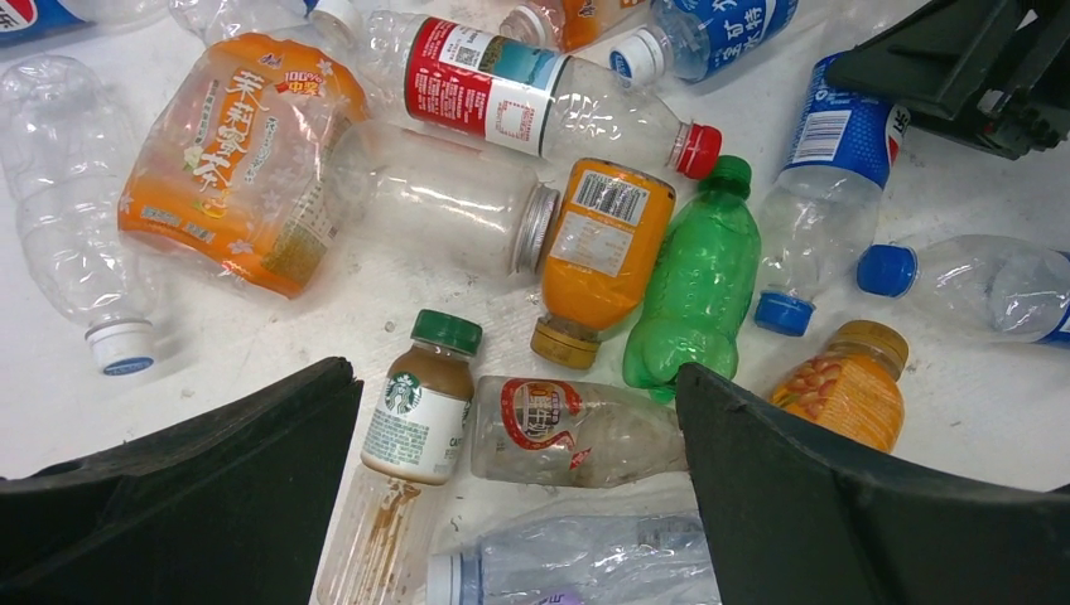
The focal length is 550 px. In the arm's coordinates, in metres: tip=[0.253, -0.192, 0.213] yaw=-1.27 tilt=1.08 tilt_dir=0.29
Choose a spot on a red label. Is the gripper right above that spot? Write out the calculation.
Red label: at (447, 88)
Where the gripper would land: (520, 394)
Gap right in the picture ≈ -0.046 m
Gap up in the picture ≈ 0.180 m
Picture right, in the arm's axes = (cos(yaw), sin(yaw)) = (cos(-1.27), sin(-1.27)) = (0.296, -0.955)
Picture up, in the arm's axes = (-sin(yaw), cos(yaw)) = (0.955, 0.296)
Move = gap right · picture right + gap up · picture up = -0.046 · (0.296, -0.955) + 0.180 · (0.955, 0.296) = (0.158, 0.097) m
New position = tip + move = (0.253, -0.192) + (0.158, 0.097) = (0.411, -0.095) m
Length of the move = √(0.158² + 0.097²) = 0.185 m
Lined up (within 0.02 m)? 0.185 ≥ 0.02, so no
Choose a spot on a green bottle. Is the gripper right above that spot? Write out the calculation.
Green bottle: at (697, 303)
Where the gripper would land: (520, 394)
Gap right in the picture ≈ 0.095 m
Gap up in the picture ≈ 0.050 m
Picture right, in the arm's axes = (cos(yaw), sin(yaw)) = (cos(-1.27), sin(-1.27)) = (0.296, -0.955)
Picture up, in the arm's axes = (-sin(yaw), cos(yaw)) = (0.955, 0.296)
Move = gap right · picture right + gap up · picture up = 0.095 · (0.296, -0.955) + 0.050 · (0.955, 0.296) = (0.076, -0.076) m
New position = tip + move = (0.253, -0.192) + (0.076, -0.076) = (0.329, -0.268) m
Length of the move = √(0.076² + (-0.076)²) = 0.107 m
Lined up (within 0.02 m)? 0.107 ≥ 0.02, so no
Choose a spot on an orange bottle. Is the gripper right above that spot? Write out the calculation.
Orange bottle: at (607, 233)
Where the gripper would land: (520, 394)
Gap right in the picture ≈ 0.045 m
Gap up in the picture ≈ 0.085 m
Picture right, in the arm's axes = (cos(yaw), sin(yaw)) = (cos(-1.27), sin(-1.27)) = (0.296, -0.955)
Picture up, in the arm's axes = (-sin(yaw), cos(yaw)) = (0.955, 0.296)
Move = gap right · picture right + gap up · picture up = 0.045 · (0.296, -0.955) + 0.085 · (0.955, 0.296) = (0.094, -0.018) m
New position = tip + move = (0.253, -0.192) + (0.094, -0.018) = (0.347, -0.210) m
Length of the move = √(0.094² + (-0.018)²) = 0.096 m
Lined up (within 0.02 m)? 0.096 ≥ 0.02, so no
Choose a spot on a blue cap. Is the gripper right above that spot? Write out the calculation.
Blue cap: at (886, 271)
Where the gripper would land: (520, 394)
Gap right in the picture ≈ 0.214 m
Gap up in the picture ≈ 0.074 m
Picture right, in the arm's axes = (cos(yaw), sin(yaw)) = (cos(-1.27), sin(-1.27)) = (0.296, -0.955)
Picture up, in the arm's axes = (-sin(yaw), cos(yaw)) = (0.955, 0.296)
Move = gap right · picture right + gap up · picture up = 0.214 · (0.296, -0.955) + 0.074 · (0.955, 0.296) = (0.134, -0.182) m
New position = tip + move = (0.253, -0.192) + (0.134, -0.182) = (0.387, -0.374) m
Length of the move = √(0.134² + (-0.182)²) = 0.226 m
Lined up (within 0.02 m)? 0.226 ≥ 0.02, so no
